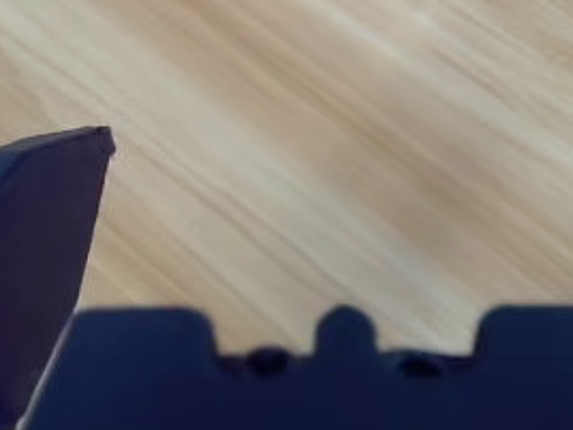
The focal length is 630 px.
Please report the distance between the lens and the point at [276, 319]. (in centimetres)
From where the picture was taken, the point at [276, 319] is about 33.7 centimetres away.

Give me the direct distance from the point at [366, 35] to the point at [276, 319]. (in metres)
Between the point at [366, 35] and the point at [276, 319], the distance is 0.169 metres.

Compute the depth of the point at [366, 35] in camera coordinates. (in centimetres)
The estimated depth of the point at [366, 35] from the camera is 36.3 centimetres.

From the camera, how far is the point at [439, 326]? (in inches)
The z-distance from the camera to the point at [439, 326] is 12.8 inches.

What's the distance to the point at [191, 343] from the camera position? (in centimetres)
The estimated depth of the point at [191, 343] from the camera is 5.9 centimetres.

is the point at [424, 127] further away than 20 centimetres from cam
yes

